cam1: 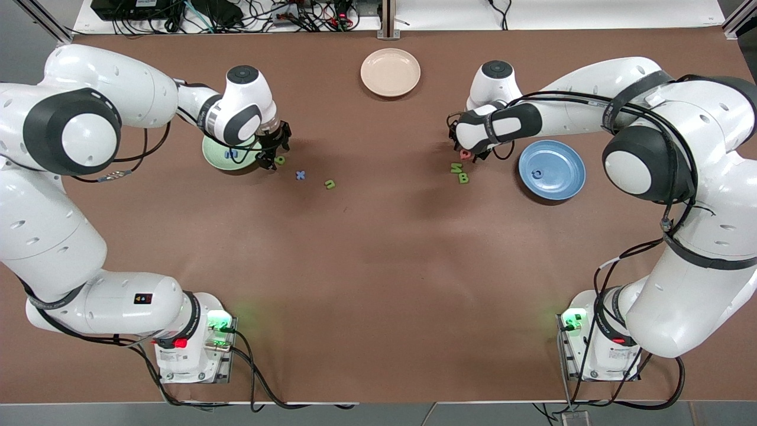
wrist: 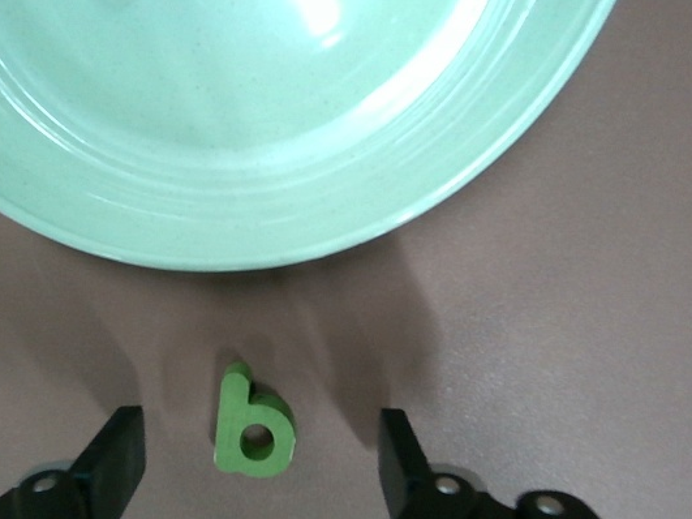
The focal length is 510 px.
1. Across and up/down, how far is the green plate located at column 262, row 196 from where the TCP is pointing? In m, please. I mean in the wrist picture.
Right: 0.002 m; up: 0.080 m.
